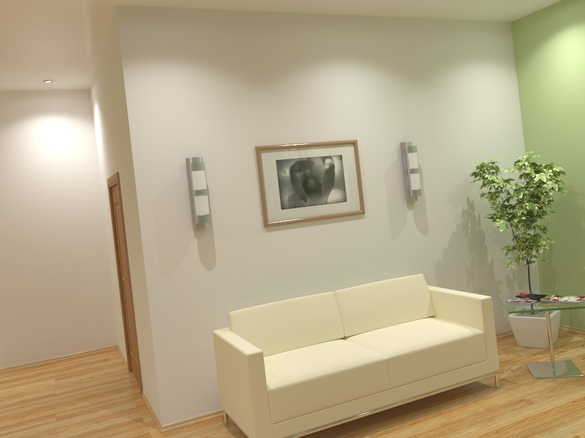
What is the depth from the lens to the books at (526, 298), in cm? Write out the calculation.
Edge pixels: (507, 300), (546, 294)
Actual size parallel to the image plane ≈ 34.5 cm
Size in pixels = √((546 - 507)² + (300 - 294)²) = 39 px
Focal length ≈ 570 px
Depth = focal length × actual size / size in pixels = 570 × 34.5 / 39 = 504.2 cm
